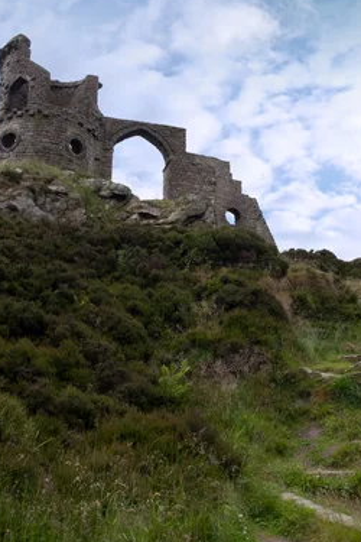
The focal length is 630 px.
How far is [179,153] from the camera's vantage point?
28376 millimetres

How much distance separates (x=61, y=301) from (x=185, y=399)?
3.72 meters

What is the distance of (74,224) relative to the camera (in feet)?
61.4

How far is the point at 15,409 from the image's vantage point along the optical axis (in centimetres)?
722

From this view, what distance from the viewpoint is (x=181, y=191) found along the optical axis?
1104 inches

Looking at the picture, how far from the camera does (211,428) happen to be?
8280 mm

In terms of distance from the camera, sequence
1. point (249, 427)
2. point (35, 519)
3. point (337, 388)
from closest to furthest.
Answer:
point (35, 519)
point (249, 427)
point (337, 388)

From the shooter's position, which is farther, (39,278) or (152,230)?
(152,230)

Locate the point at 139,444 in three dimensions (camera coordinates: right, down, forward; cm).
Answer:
(-47, 200, 755)

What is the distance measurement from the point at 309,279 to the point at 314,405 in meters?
7.59

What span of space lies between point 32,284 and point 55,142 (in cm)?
1353

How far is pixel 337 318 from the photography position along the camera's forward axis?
55.2 feet

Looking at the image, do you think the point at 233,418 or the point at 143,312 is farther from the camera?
the point at 143,312

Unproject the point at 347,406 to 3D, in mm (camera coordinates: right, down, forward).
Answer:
(2868, 2321, 10960)

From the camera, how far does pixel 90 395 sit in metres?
8.65

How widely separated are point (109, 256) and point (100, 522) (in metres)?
11.4

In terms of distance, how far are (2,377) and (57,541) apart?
3.62 m

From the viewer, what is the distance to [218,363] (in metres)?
11.9

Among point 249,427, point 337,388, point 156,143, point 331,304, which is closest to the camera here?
point 249,427

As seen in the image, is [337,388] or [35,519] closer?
[35,519]

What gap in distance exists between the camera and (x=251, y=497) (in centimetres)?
710

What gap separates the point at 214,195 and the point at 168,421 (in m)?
21.5

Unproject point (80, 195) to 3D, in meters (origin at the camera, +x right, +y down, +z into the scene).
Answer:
(-3.40, -2.56, 21.42)
